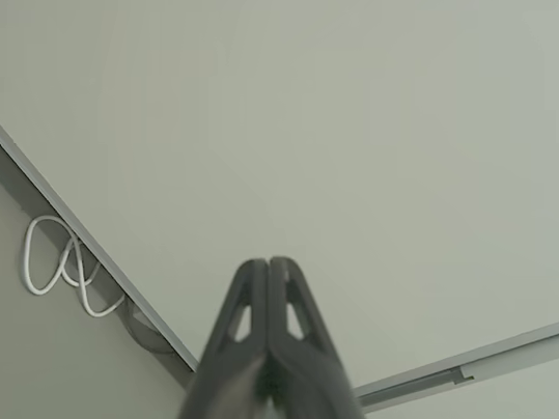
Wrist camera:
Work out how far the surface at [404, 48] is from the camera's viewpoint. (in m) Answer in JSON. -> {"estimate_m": 0.635}
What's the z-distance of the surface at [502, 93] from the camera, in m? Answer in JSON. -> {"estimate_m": 0.652}
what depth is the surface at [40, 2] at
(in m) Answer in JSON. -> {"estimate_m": 0.635}
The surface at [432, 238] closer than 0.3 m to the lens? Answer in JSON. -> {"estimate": false}
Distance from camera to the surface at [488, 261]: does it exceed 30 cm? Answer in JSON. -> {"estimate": true}
